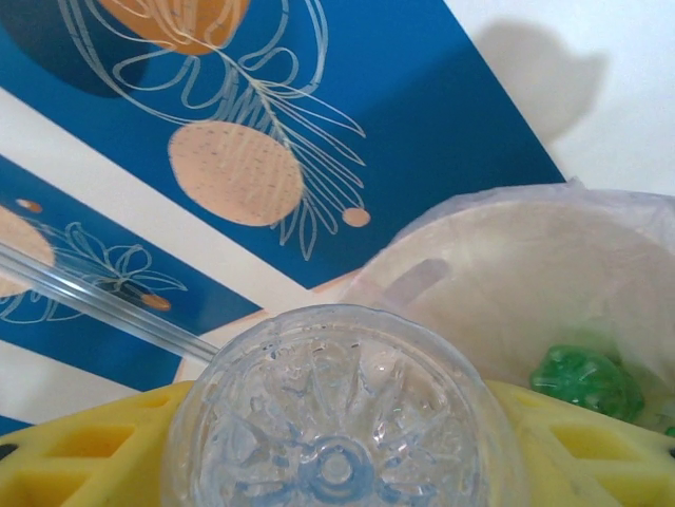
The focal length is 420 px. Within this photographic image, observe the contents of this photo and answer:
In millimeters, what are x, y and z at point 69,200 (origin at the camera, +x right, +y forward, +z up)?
(-390, 601, 78)

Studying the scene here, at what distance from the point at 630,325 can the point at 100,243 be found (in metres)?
0.715

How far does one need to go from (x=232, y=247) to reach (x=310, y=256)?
122 mm

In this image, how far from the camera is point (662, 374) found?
0.979 ft

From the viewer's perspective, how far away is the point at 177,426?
0.075m

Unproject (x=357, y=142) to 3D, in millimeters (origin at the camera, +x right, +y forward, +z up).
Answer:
(23, 439, 118)

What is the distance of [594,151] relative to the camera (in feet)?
1.311

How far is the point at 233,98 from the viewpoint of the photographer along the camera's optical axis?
1.379 feet

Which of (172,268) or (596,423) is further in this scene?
(172,268)

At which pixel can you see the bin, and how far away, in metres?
[527,286], 0.315 metres

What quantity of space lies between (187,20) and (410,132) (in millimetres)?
230

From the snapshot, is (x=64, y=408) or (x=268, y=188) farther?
(x=64, y=408)

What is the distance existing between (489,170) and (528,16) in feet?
0.510

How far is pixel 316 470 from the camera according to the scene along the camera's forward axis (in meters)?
0.071

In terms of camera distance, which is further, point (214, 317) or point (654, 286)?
point (214, 317)

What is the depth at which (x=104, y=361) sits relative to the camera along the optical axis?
80.7 centimetres

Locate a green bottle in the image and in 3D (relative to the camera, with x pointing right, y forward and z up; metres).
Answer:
[585, 383], at (0.189, 0.311, -0.099)

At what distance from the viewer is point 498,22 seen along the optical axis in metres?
0.325

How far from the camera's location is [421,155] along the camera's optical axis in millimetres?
440
